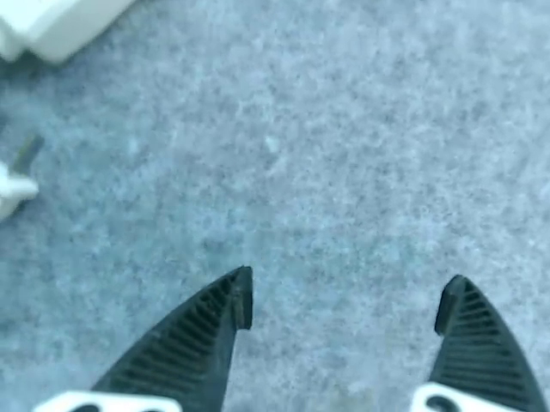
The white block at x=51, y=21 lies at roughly 11 centimeters from the camera.
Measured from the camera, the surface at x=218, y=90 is 13 centimeters away.
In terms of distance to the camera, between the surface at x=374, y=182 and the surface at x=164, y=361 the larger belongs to the surface at x=374, y=182.
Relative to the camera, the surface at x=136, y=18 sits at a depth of 12 centimeters.
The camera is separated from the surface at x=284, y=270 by 13 centimeters.
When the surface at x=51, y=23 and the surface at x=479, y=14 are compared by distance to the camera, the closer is the surface at x=51, y=23.
